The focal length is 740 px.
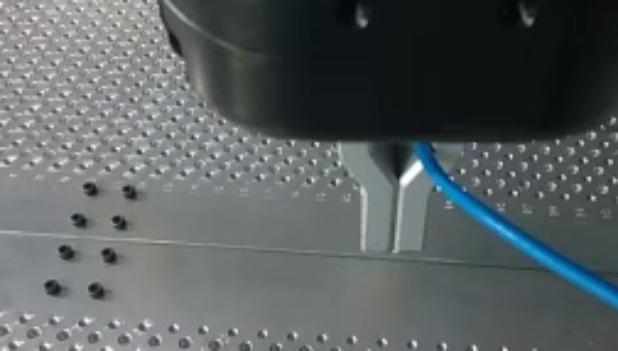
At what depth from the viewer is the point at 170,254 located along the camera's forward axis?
0.542 m

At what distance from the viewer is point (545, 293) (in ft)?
1.692

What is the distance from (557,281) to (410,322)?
113 millimetres

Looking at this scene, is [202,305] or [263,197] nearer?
[202,305]

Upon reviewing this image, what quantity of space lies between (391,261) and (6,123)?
342mm

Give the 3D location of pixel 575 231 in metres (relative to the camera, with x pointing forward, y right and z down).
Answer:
(0.552, 0.200, 0.042)

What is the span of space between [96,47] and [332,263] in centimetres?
32.4

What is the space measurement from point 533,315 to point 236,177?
9.73 inches

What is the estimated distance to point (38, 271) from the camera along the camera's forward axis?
533mm

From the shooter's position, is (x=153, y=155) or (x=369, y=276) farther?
(x=153, y=155)

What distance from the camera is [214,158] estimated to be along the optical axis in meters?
0.606

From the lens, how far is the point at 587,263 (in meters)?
0.533

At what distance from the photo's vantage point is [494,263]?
1.751 feet

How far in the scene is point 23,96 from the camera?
655 millimetres

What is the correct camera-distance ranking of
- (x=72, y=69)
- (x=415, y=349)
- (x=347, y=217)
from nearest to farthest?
(x=415, y=349) → (x=347, y=217) → (x=72, y=69)

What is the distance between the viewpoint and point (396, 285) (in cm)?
52.1

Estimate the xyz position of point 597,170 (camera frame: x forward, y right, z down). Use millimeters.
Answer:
(592, 232, -4)

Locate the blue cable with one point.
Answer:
(597, 288)
